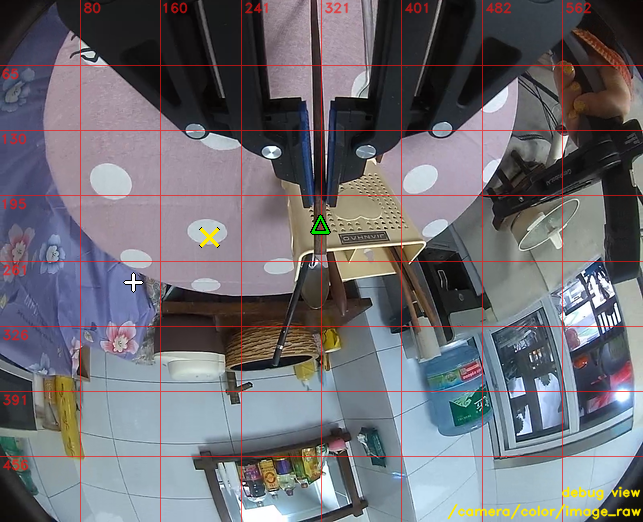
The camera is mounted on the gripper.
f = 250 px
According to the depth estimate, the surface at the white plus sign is fifty-six centimetres from the camera.
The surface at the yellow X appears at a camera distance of forty centimetres.
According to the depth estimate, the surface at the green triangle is thirteen centimetres from the camera.
